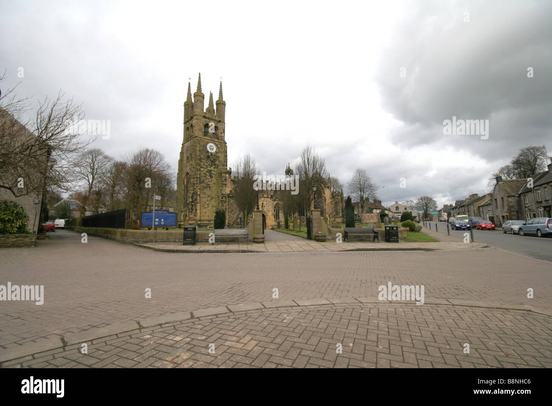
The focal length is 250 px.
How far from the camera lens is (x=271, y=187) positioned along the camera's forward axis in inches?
1742

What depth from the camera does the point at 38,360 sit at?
2.66 metres

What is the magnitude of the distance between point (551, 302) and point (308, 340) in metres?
5.42

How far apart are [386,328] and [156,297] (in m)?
4.24

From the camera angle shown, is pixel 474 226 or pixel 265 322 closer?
pixel 265 322

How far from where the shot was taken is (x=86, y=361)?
103 inches

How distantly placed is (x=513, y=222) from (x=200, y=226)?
3332 centimetres

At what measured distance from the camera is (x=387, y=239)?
1616cm

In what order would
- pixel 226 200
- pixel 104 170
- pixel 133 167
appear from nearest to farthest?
pixel 133 167, pixel 226 200, pixel 104 170

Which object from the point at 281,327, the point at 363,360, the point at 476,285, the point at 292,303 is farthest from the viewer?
the point at 476,285

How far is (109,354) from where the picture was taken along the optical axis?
2775 mm

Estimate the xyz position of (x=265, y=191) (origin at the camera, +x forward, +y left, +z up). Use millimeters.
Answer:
(42250, 1798, 1939)

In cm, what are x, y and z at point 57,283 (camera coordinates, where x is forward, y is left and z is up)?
(631, 543, -198)

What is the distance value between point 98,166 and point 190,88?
20593 mm

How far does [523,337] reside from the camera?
3297 mm

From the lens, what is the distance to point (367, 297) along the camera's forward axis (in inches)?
200

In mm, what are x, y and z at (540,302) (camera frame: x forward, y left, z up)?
(5031, -5236, -1961)

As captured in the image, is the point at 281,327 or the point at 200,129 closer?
the point at 281,327

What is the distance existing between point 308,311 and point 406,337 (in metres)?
1.48

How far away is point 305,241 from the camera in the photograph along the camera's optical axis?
666 inches

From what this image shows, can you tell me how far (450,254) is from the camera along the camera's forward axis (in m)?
12.2
